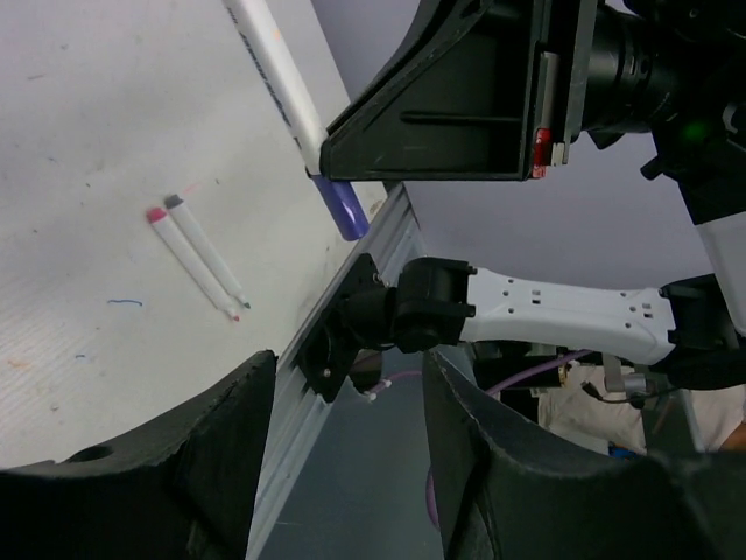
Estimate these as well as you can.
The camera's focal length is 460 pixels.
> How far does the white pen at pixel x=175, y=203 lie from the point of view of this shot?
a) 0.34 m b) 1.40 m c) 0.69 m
a) 0.34 m
